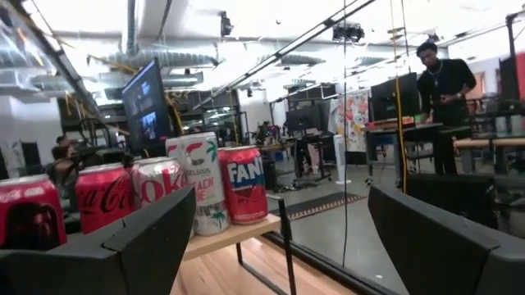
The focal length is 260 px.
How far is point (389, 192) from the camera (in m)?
0.10
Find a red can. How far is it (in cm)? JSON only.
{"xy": [239, 159], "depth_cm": 41.4}
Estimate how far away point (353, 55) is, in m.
5.11
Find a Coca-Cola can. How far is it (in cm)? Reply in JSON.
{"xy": [102, 188], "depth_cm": 33.3}
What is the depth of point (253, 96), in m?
5.19
